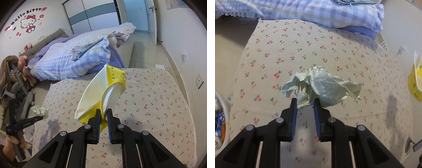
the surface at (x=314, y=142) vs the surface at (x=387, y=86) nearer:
The surface at (x=314, y=142)
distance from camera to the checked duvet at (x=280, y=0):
10.8in
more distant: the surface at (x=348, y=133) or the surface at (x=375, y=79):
The surface at (x=375, y=79)
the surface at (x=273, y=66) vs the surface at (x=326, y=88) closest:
The surface at (x=326, y=88)
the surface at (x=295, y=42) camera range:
9.6in
